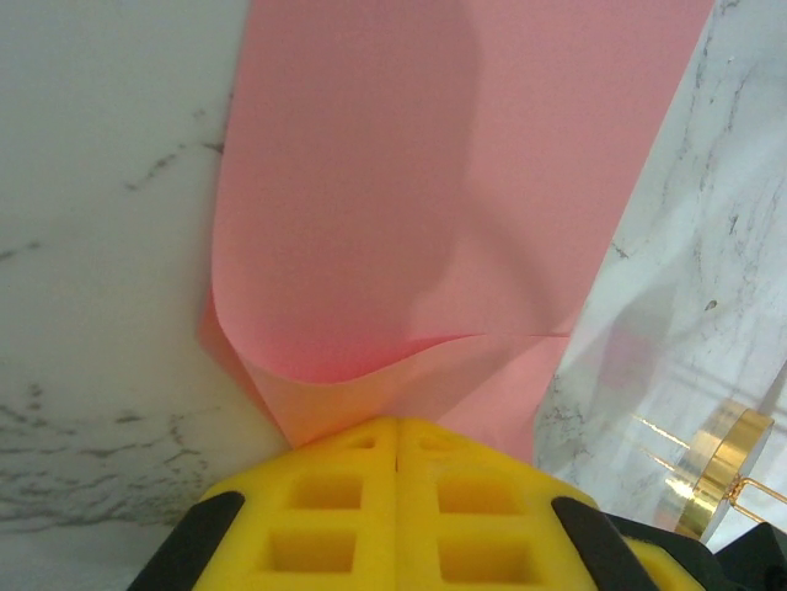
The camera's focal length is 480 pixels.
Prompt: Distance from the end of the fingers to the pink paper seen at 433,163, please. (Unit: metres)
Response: About 0.054m

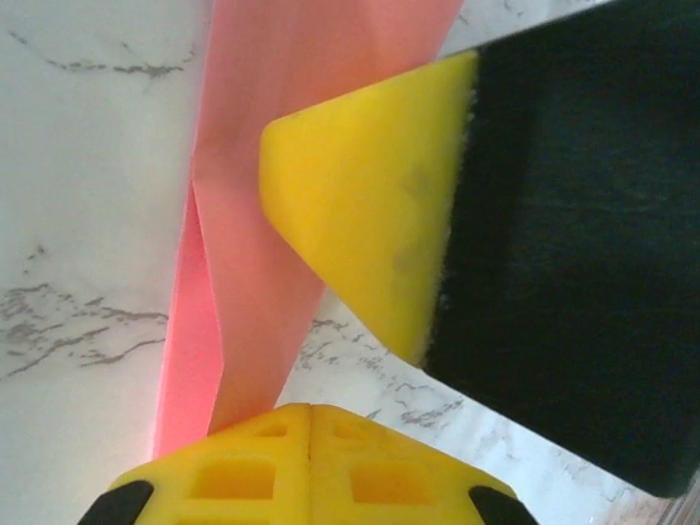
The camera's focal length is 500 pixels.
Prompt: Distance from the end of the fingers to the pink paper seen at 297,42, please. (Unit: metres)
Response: About 0.072m

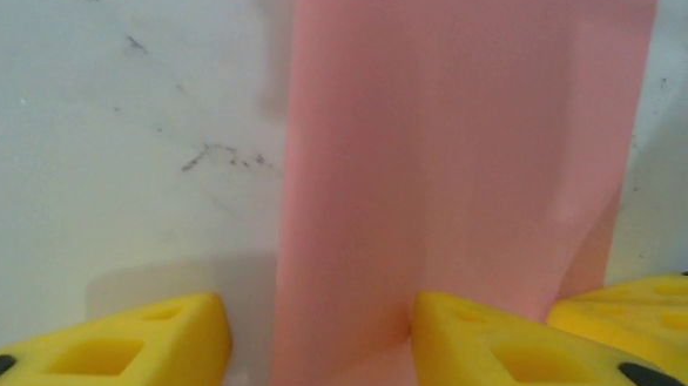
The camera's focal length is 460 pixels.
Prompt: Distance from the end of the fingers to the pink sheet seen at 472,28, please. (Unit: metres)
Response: About 0.069m

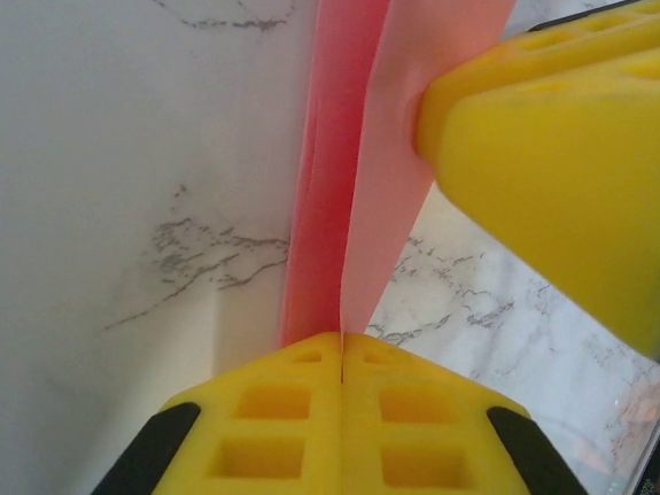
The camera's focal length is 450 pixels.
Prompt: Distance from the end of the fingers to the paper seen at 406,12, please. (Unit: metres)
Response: About 0.074m

